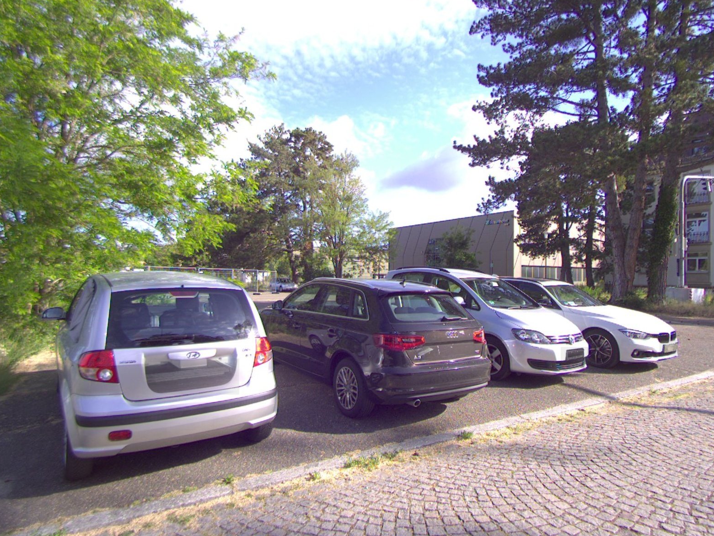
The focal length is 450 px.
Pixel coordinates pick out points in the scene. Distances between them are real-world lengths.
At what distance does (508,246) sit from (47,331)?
58282mm

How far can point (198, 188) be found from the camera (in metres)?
9.53

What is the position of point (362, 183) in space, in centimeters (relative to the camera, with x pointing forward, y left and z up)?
(4700, -50, 848)

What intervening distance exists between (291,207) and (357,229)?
768 cm

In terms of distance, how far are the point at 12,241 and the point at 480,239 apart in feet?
204

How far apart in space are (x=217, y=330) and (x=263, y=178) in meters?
48.0

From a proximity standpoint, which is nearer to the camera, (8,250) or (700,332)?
(8,250)

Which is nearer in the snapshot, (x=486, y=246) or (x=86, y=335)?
(x=86, y=335)

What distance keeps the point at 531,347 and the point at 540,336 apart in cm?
21

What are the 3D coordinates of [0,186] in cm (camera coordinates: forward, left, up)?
(476, 381, 83)

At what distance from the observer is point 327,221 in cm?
4755

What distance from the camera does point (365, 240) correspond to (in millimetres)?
45764

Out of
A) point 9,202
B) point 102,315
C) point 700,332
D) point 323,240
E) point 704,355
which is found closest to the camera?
point 102,315

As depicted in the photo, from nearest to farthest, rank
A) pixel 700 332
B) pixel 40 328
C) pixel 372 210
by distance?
pixel 40 328
pixel 700 332
pixel 372 210

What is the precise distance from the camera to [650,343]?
7617 millimetres

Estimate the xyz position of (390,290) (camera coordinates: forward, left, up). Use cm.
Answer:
(485, -36, -23)

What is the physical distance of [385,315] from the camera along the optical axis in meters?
4.67

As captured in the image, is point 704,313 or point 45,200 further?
point 704,313

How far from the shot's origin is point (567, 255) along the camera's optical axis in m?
41.3

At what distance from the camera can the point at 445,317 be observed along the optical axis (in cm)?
484

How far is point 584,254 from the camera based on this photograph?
153 feet

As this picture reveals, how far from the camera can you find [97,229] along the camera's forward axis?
6.55m

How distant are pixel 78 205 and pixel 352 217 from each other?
40.3m
